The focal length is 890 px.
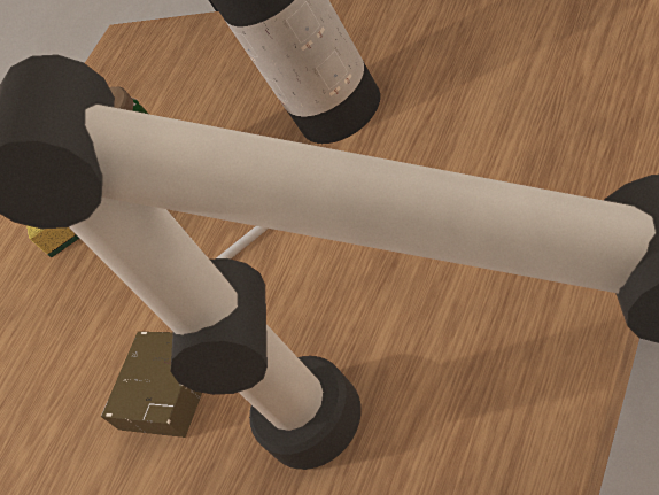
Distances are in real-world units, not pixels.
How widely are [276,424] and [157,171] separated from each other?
0.27 metres

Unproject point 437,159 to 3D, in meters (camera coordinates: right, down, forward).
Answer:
(0.095, -0.078, 0.786)

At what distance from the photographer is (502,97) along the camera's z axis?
0.80 metres

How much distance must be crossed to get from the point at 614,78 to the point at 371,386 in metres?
0.33

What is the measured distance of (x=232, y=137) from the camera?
444mm

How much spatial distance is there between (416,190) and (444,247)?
3.3 centimetres

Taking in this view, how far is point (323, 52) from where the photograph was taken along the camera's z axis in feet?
2.59

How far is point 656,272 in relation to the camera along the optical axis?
1.457ft

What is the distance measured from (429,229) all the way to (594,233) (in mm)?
83

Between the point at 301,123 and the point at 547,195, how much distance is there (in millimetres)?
429

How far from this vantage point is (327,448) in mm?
636

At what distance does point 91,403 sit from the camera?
797mm

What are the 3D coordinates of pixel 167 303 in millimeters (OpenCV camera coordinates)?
(-96, 33, 520)

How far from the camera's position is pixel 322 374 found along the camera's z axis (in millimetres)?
657

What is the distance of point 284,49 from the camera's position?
2.540 feet

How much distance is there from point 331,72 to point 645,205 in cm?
39.7

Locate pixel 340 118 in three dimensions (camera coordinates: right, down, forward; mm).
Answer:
(10, -122, 839)

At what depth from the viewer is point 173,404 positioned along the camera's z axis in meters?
0.71
